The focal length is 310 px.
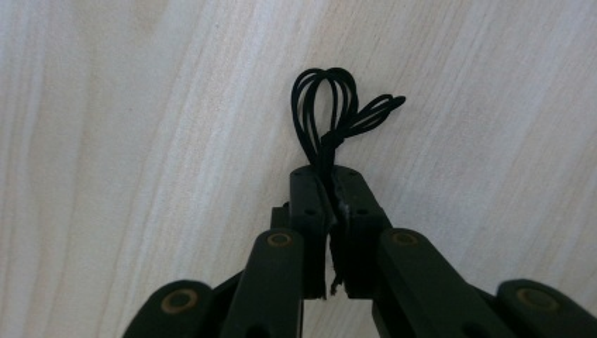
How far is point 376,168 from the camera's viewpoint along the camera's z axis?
0.109m

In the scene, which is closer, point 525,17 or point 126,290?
point 525,17

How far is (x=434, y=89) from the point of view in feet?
0.338

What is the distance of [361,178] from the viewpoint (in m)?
0.087

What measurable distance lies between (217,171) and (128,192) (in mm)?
34

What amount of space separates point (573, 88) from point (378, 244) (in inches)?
3.71

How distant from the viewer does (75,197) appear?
0.112 metres

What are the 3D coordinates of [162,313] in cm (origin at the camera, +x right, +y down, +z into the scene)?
(-2.3, 2.5, 5.2)

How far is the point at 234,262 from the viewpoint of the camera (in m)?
0.116

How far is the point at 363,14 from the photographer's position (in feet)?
0.323

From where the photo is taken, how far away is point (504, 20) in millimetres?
98

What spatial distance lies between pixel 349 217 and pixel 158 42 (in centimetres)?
8.4

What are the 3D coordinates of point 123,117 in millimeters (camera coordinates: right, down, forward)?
(-61, -18, 106)

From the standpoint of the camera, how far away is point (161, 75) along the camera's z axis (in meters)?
0.103

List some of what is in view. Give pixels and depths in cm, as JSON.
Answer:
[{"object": "pale wooden table", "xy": [127, 127], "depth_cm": 10.6}]
